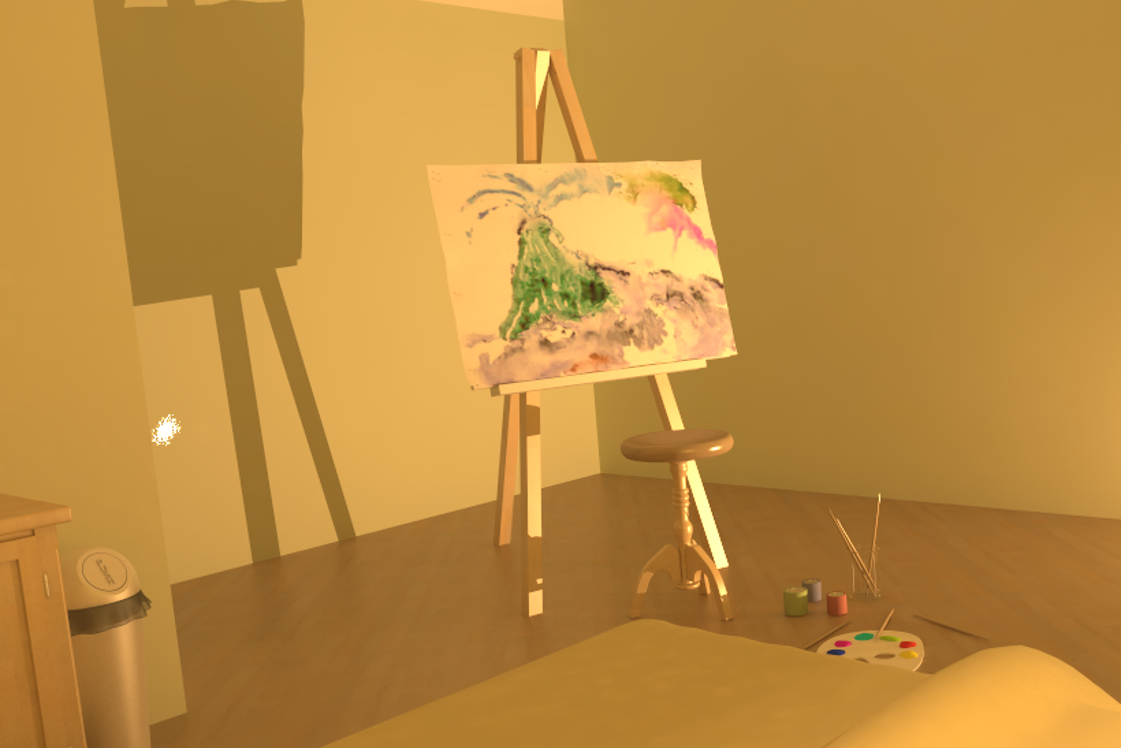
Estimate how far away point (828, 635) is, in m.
3.456
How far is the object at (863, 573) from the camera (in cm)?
381.8
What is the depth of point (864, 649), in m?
3.295
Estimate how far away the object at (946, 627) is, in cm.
346.7
